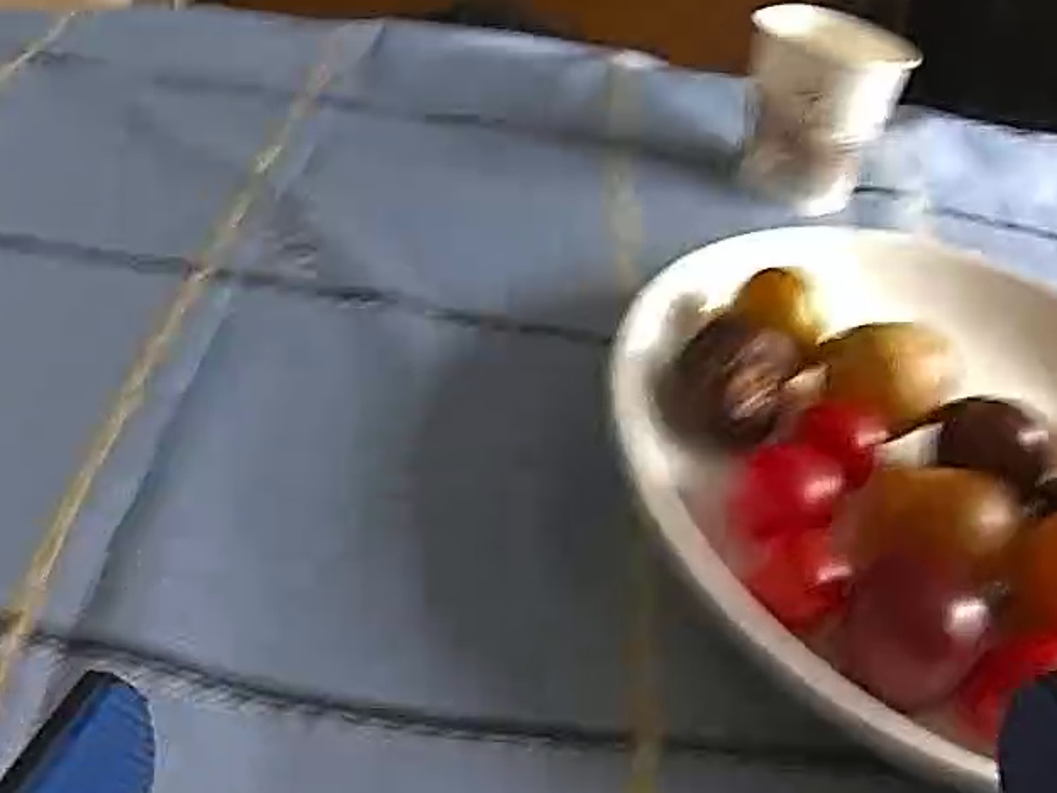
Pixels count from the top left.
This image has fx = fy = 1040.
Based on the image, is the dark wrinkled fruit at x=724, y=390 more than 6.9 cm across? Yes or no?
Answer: no
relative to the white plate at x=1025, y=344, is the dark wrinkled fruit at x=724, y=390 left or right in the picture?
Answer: left
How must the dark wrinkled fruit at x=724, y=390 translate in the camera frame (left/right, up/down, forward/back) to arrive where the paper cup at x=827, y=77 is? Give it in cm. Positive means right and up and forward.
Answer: 6.8, 14.0, 13.1
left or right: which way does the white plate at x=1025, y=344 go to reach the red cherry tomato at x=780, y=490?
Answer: left
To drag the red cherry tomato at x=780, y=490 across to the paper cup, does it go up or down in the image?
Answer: up
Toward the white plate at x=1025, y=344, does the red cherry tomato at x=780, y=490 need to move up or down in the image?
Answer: up
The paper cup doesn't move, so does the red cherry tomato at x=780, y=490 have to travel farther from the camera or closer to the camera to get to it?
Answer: farther
